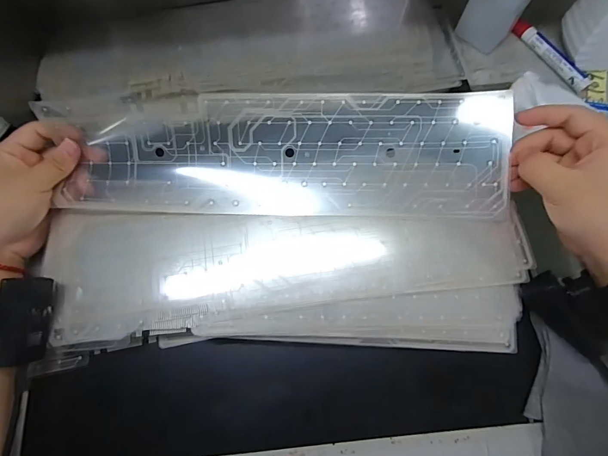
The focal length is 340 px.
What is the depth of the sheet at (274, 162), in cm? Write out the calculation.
Edges: (42, 116), (513, 116)
Physical size parallel to the image plane ≈ 44.0 cm
Size in the image = 513 - 42 = 471 px
Depth = focal length × physical size / size in the image = 340 × 44.0 / 471 = 31.8 cm
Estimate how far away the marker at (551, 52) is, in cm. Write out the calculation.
Edges: (516, 22), (586, 88)
Physical size parallel to the image plane ≈ 11.4 cm
Size in the image = √((586 - 516)² + (88 - 22)²) = 96 px
Depth = focal length × physical size / size in the image = 340 × 11.4 / 96 = 40.4 cm
